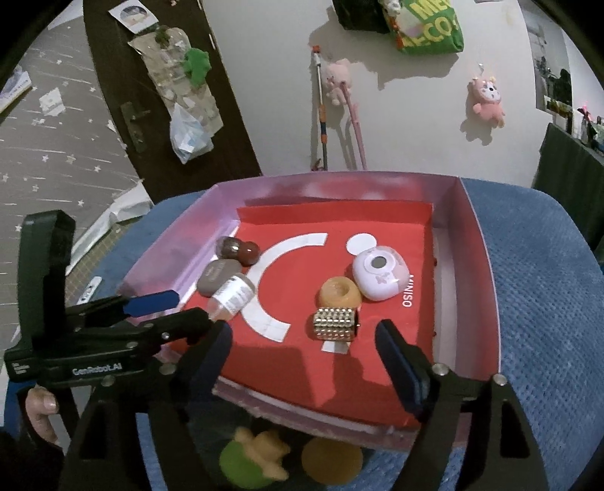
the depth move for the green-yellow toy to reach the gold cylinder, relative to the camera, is farther
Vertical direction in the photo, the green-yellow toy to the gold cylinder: up.
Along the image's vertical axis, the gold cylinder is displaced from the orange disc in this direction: up.
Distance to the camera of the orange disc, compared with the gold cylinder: closer.
